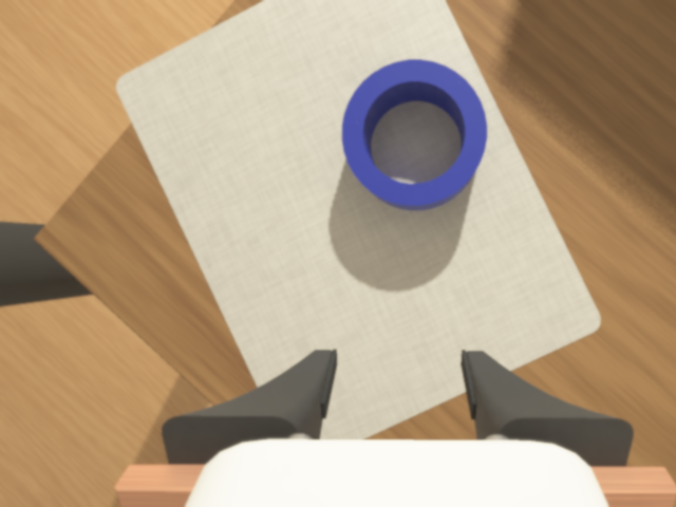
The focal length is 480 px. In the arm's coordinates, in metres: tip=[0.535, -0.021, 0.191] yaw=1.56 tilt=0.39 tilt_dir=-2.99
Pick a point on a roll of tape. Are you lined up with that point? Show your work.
Roll of tape: pixel (398, 92)
Spot straight below the gripper: (420, 286)
Offset right in the image: about -0.019 m
Offset up in the image: about 0.154 m
Image right, in the arm's axes = (cos(yaw), sin(yaw)) = (cos(1.56), sin(1.56)) = (0.011, 1.000)
Image up, in the arm's axes = (-sin(yaw), cos(yaw)) = (-1.000, 0.011)
Move = offset right * image right + offset up * image up = -0.019 * (0.011, 1.000) + 0.154 * (-1.000, 0.011) = (-0.154, -0.017) m
New position = tip + move = (0.535, -0.021) + (-0.154, -0.017) = (0.381, -0.038) m
Length of the move = sqrt((-0.154)^2 + (-0.017)^2) = 0.155 m
Lined up (within 0.02 m)? 0.155 >= 0.02, so no
